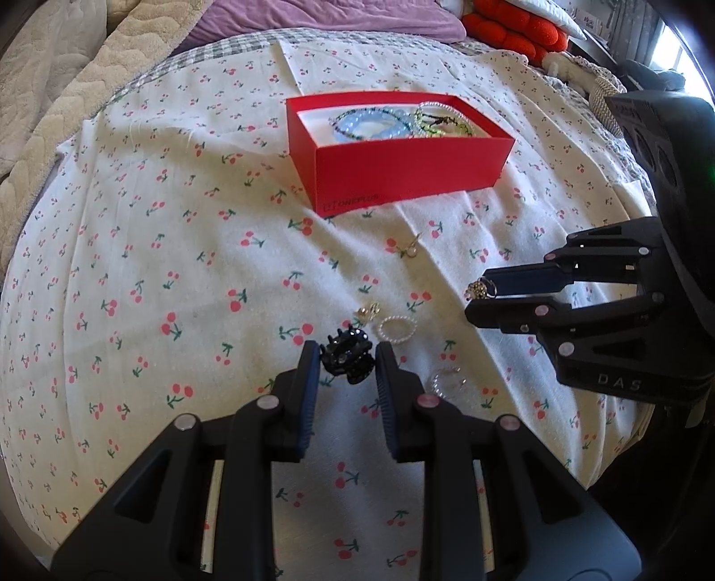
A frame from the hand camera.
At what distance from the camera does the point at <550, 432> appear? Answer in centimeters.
12.2

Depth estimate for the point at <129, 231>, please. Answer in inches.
6.8

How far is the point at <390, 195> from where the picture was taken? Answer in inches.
7.6

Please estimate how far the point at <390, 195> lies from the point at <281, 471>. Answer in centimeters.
19.0

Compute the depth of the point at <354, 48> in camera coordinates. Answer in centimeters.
32.3

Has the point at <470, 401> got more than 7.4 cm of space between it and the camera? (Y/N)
Y.

